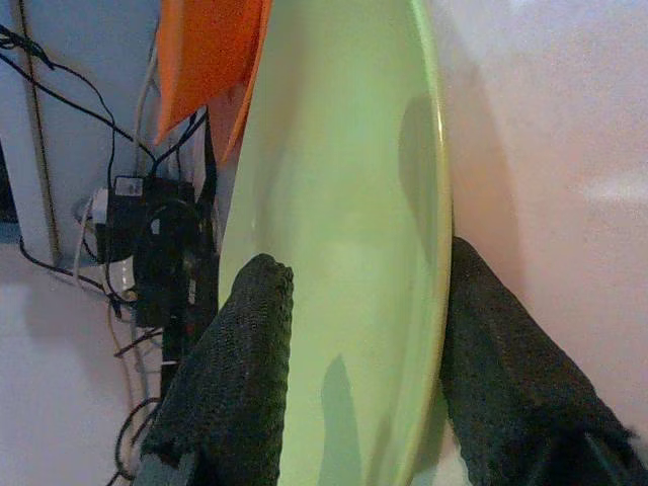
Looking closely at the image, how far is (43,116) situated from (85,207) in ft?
0.53

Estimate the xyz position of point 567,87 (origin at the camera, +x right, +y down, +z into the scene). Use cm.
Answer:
(4.9, -3.3, 8.1)

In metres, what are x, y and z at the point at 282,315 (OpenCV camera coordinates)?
(-0.009, 0.014, 0.082)

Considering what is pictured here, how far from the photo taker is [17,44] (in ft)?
1.32

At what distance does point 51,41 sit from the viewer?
452 mm

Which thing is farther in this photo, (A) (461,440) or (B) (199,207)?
(B) (199,207)

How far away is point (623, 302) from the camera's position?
2.79 inches

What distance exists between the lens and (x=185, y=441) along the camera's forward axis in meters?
0.06

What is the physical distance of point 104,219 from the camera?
21.68 inches

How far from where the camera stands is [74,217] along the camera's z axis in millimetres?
649

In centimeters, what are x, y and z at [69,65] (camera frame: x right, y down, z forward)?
(-30.4, -21.7, 47.4)

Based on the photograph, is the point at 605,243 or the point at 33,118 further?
the point at 33,118

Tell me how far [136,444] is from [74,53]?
1.657ft

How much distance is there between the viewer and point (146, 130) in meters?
0.56

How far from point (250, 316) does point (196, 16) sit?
0.22 m

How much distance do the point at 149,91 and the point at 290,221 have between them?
16.38 inches

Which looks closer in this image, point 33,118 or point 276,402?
point 276,402

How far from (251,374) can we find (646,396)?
0.211 ft

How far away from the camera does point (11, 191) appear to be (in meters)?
0.61

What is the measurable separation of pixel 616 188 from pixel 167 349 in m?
0.45

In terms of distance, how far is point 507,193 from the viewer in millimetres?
89

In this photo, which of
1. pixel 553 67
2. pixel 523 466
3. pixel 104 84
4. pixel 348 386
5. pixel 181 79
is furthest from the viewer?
pixel 104 84

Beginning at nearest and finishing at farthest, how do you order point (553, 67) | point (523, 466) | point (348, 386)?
1. point (523, 466)
2. point (553, 67)
3. point (348, 386)
